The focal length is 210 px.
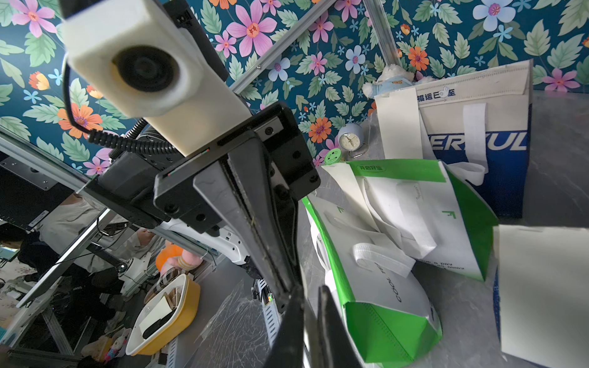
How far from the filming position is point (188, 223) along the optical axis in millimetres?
144

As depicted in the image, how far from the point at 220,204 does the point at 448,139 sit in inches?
14.46

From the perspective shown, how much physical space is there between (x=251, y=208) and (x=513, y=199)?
44.3 cm

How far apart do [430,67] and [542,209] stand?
526mm

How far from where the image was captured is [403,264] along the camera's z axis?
0.847 ft

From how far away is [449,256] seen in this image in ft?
1.03

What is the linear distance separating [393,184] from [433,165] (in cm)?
6.9

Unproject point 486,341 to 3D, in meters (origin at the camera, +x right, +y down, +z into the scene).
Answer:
(0.286, 0.219, 0.304)

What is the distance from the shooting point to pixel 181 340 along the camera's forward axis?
0.72 meters

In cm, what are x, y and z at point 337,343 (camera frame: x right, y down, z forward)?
(1.4, 4.7, 6.7)

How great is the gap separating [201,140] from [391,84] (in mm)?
688

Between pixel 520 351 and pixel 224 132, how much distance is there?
0.32 meters

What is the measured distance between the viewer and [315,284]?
0.54 metres

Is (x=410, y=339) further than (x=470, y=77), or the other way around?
(x=410, y=339)

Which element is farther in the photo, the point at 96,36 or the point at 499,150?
the point at 499,150

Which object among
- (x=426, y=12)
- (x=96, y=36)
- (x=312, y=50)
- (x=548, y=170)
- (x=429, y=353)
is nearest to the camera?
(x=96, y=36)

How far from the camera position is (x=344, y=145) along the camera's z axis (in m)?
0.70

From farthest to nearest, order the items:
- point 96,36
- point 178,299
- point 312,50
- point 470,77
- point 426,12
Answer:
point 178,299, point 312,50, point 426,12, point 470,77, point 96,36

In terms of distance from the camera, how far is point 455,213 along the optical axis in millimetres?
250

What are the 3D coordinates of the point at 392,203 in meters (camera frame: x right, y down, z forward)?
(0.146, 0.027, 0.306)

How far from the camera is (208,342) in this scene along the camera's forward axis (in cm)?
64.1

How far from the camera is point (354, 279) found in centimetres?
22.7

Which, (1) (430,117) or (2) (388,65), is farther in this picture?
(2) (388,65)
